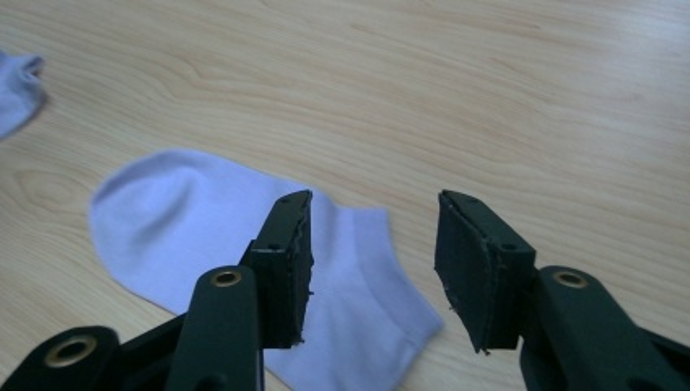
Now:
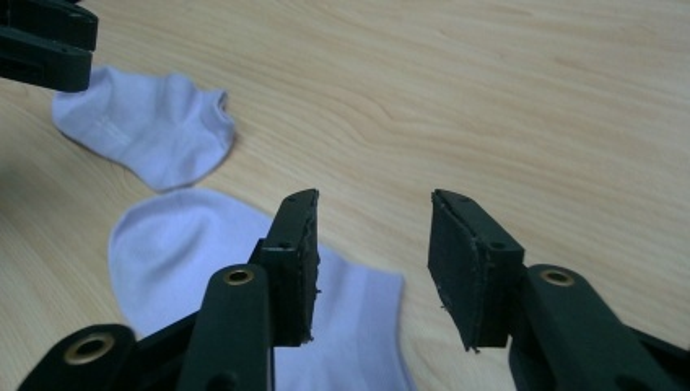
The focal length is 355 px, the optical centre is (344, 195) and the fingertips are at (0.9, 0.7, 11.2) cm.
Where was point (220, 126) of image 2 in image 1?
[23, 87]
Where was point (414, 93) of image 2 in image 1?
[226, 55]
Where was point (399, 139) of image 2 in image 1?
[204, 94]
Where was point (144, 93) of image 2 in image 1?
out of view
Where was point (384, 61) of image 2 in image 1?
[206, 28]
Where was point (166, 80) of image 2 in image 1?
out of view
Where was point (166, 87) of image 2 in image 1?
out of view
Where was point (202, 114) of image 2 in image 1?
[8, 77]
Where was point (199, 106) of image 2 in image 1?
[7, 70]
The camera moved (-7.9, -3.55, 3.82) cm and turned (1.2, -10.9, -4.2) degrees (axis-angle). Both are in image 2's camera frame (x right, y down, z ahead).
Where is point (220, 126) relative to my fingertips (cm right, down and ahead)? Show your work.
Same point in image 1: (23, 87)
Lens distortion: small
Without the rotation = (23, 87) rotated by (-1.2, 10.9, 4.2) degrees = (137, 91)
Shift in x = 137 - 220 = -83 px
Pixels from centre = 137 - 344 = -207 px
Depth = (focal length * move right - pixels from centre * move ahead) / shift = (355 * (-7.9) - (-207) * 3.82) / (-83) = (-2804.5 - (-790.74)) / (-83) = -2013.76 / (-83) = 24.3 cm
Right of the camera = (x - centre x) * depth / focal length = (220 - 344) * 24.3 / 355 = -8.5 cm
Down from the camera = (y - centre y) * depth / focal length = (126 - 195) * 24.3 / 355 = -4.7 cm
From the fingertips = (right, down, depth) - fingertips = (-8.5, -4.7, 24.3) - (0.9, 0.7, 11.2) = (-9.4, -5.4, 13.1) cm
If I closed now, would that point be between the fingertips? no
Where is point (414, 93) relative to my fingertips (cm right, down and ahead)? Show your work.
Same point in image 1: (226, 55)
Lens distortion: small
Without the rotation = (226, 55) rotated by (-1.2, 10.9, 4.2) degrees = (308, 64)
Shift in x = 308 - 414 = -106 px
Pixels from centre = 308 - 344 = -36 px
Depth = (focal length * move right - pixels from centre * move ahead) / shift = (355 * (-7.9) - (-36) * 3.82) / (-106) = (-2804.5 - (-137.52)) / (-106) = -2666.98 / (-106) = 25.2 cm
Right of the camera = (x - centre x) * depth / focal length = (414 - 344) * 25.2 / 355 = 5.0 cm
Down from the camera = (y - centre y) * depth / focal length = (93 - 195) * 25.2 / 355 = -7.2 cm
From the fingertips = (right, down, depth) - fingertips = (5.0, -7.2, 25.2) - (0.9, 0.7, 11.2) = (4.1, -7.9, 14.0) cm
If I closed now, would that point be between the fingertips? no
